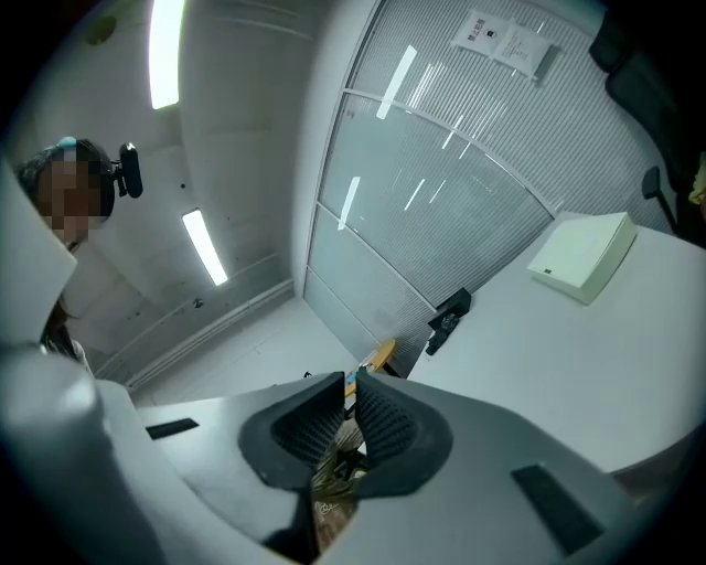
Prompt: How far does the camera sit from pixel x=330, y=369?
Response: 2.63 m

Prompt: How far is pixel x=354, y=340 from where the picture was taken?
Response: 2.48 m

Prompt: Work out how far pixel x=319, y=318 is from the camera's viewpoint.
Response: 3.02 m

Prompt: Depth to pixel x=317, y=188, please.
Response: 1.50 m

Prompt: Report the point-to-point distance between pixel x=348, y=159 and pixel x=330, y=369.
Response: 2.87 m

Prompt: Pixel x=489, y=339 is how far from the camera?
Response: 0.45 m

